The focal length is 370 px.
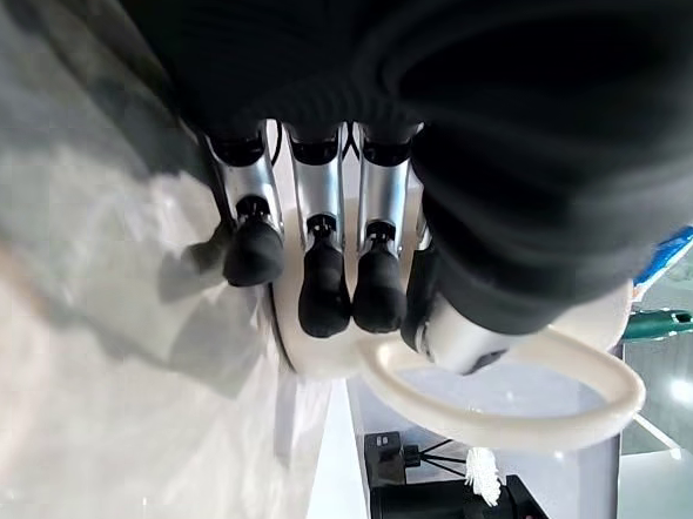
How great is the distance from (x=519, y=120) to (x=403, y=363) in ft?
0.411

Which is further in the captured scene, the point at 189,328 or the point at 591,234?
the point at 189,328

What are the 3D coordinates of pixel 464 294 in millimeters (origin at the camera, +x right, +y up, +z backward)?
(27, -8, -83)

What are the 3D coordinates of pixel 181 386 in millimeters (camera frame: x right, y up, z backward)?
(-44, -34, -95)

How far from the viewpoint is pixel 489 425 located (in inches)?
4.88

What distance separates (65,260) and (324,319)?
0.077m

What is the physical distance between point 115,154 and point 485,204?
73 millimetres

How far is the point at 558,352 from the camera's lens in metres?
0.165

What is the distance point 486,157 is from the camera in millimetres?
62

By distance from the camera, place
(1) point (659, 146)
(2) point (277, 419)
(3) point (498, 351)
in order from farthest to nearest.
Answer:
(2) point (277, 419), (3) point (498, 351), (1) point (659, 146)

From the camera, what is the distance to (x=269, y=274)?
12.3 centimetres

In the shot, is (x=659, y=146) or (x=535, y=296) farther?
(x=535, y=296)

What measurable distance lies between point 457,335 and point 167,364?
0.073 metres

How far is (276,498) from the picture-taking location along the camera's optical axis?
15.3 centimetres

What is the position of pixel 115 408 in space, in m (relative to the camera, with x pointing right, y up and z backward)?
(-0.047, -0.030, -0.073)

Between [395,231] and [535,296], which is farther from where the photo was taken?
[395,231]

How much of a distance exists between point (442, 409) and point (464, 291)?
63 millimetres

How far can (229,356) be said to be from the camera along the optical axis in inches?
4.81

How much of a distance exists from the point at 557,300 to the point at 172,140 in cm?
9.6

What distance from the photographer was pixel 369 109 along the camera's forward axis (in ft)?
0.247

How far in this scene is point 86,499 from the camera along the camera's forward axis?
6.5cm

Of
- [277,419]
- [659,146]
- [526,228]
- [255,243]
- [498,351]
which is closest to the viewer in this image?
[659,146]

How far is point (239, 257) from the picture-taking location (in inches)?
4.61
